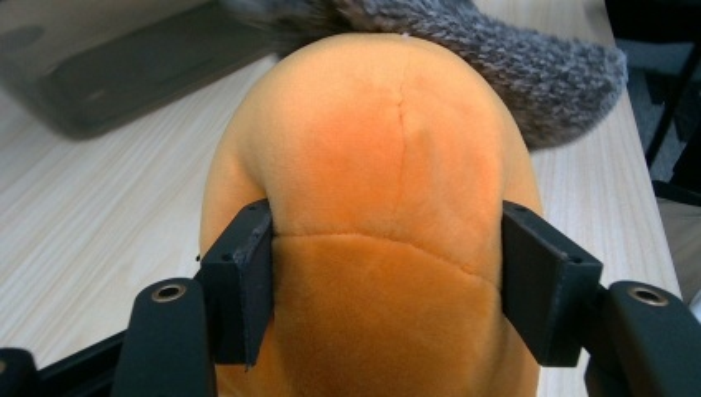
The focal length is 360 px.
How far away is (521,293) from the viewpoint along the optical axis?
7.9 cm

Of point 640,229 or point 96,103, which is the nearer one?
point 640,229

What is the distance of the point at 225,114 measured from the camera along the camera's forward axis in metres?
0.247

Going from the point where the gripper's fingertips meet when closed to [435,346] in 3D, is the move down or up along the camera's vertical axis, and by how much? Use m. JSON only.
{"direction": "down", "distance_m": 0.026}

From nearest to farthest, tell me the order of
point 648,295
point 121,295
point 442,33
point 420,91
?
point 648,295 → point 420,91 → point 442,33 → point 121,295

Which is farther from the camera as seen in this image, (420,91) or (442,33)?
(442,33)

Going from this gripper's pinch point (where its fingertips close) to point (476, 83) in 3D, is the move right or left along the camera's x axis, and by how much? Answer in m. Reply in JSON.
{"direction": "right", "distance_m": 0.022}

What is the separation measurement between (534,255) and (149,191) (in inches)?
8.22

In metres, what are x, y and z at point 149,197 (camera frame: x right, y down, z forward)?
(-0.117, 0.000, 0.208)

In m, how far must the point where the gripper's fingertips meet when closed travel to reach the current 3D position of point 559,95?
0.076

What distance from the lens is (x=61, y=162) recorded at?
230 millimetres

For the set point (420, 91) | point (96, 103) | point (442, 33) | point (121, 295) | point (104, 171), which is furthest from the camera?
point (96, 103)

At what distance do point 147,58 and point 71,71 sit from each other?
59 millimetres

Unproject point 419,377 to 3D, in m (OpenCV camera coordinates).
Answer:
(0.016, 0.040, 0.080)

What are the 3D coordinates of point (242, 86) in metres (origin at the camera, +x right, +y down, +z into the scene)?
(-0.079, -0.082, 0.265)

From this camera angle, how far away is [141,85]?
0.873 ft

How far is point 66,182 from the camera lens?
0.721 feet

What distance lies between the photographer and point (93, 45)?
307 millimetres

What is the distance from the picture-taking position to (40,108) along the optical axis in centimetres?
25.1

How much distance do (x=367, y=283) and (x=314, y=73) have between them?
0.172 ft

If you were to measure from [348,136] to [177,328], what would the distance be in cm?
5.1

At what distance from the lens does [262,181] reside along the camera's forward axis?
0.091 meters

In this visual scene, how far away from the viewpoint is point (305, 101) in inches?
3.38

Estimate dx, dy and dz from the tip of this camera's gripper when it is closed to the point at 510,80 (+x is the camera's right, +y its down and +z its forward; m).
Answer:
(0.044, -0.047, 0.008)

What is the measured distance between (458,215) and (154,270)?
16.1 cm

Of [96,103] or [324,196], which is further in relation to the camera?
[96,103]

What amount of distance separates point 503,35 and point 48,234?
245 millimetres
